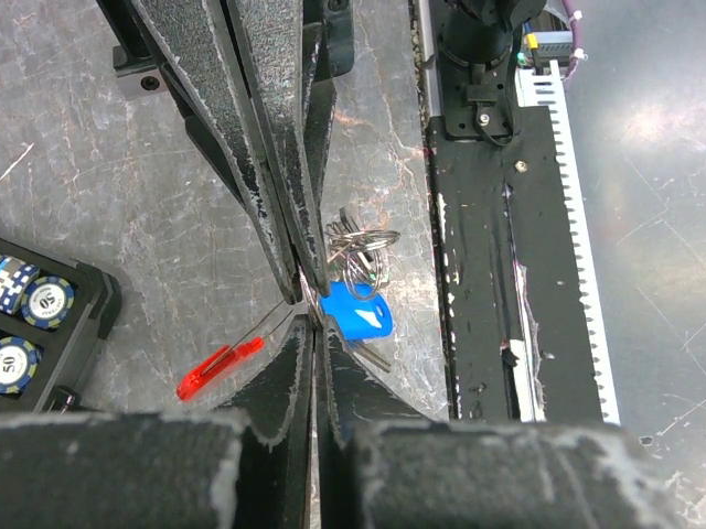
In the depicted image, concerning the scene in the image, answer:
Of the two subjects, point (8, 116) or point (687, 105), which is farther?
point (687, 105)

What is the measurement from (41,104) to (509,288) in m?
0.470

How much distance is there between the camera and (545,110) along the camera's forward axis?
0.456m

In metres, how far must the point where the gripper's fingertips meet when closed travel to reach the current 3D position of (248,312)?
0.264

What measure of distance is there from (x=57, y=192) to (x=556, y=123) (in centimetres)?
46.6

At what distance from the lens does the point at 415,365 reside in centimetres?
39.7

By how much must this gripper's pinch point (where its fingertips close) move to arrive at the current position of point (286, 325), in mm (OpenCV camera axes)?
(-45, 33, 252)

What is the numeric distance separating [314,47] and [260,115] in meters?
0.042

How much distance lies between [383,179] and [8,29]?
41.4 cm

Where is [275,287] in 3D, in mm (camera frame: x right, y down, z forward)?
(-67, 19, 407)

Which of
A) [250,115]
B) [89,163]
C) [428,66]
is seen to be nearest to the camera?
[250,115]

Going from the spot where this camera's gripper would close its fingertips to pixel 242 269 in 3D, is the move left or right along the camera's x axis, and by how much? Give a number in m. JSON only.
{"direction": "left", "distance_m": 0.085}

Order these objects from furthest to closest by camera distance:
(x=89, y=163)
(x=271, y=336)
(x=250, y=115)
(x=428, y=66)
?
1. (x=428, y=66)
2. (x=89, y=163)
3. (x=271, y=336)
4. (x=250, y=115)

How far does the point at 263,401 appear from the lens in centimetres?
8.2

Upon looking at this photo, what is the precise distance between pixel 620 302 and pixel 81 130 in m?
0.510

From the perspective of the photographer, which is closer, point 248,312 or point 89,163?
point 248,312

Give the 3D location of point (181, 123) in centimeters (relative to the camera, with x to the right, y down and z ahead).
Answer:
(-16.3, -13.3, 44.2)

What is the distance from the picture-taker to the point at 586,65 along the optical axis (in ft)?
1.555

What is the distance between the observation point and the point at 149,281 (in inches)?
15.86

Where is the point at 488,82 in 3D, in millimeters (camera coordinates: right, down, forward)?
(125, -170, 452)

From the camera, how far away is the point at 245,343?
393 mm

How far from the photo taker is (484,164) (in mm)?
443

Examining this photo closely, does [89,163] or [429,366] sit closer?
[429,366]

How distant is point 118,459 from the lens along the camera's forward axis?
3.0cm

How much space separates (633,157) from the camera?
0.450 meters

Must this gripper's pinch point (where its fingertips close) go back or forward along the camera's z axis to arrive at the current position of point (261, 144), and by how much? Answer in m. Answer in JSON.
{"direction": "back", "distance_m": 0.041}

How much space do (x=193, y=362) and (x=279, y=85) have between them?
1.079 feet
